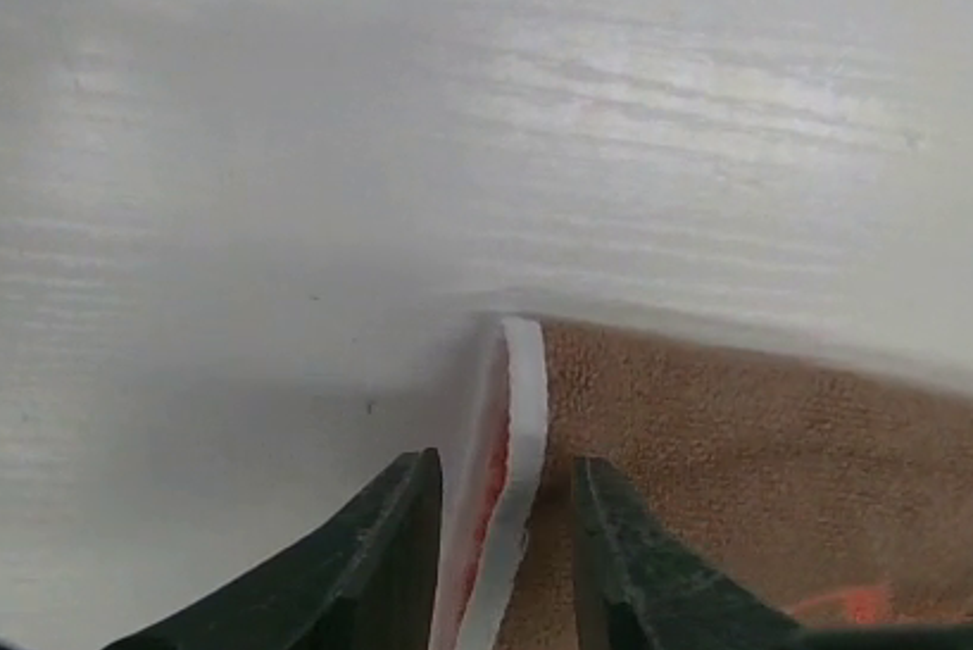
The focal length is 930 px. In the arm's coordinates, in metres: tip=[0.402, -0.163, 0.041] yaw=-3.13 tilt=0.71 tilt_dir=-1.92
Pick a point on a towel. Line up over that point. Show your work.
Towel: pixel (869, 501)
Going straight down, the gripper lands at: (476, 438)
Offset right in the picture ~ 0.081 m
Offset up in the picture ~ -0.021 m
Picture right, in the arm's axes = (cos(yaw), sin(yaw)) = (cos(-3.13), sin(-3.13)) = (-1.000, -0.012)
Picture up, in the arm's axes = (-sin(yaw), cos(yaw)) = (0.012, -1.000)
Move = offset right * picture right + offset up * picture up = 0.081 * (-1.000, -0.012) + (-0.021) * (0.012, -1.000) = (-0.081, 0.020) m
Goal = tip + move = (0.402, -0.163) + (-0.081, 0.020) = (0.321, -0.143) m
Length of the move = sqrt((-0.081)**2 + 0.020**2) = 0.083 m
Lined up before the move (within 0.02 m)? 0.083 >= 0.02, so no
